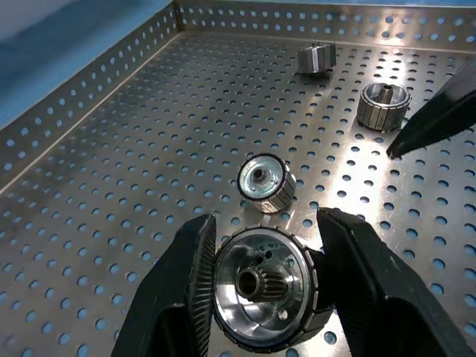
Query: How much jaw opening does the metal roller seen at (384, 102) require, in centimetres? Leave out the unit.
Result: 3.7
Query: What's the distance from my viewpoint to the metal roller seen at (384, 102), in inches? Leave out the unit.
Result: 9.7
